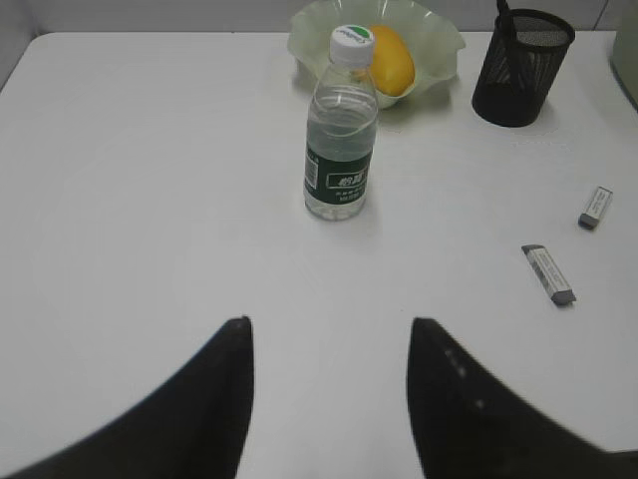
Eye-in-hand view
Query: If the box drawn around the bottle at (342, 112) is expanded until it covers the eraser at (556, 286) too, which vertical edge of the box stays where it was, the left or right one?
Result: left
Query: Sliding the camera sideways to get the eraser out of the shot quickest, which way should it move, right or left?
Result: left
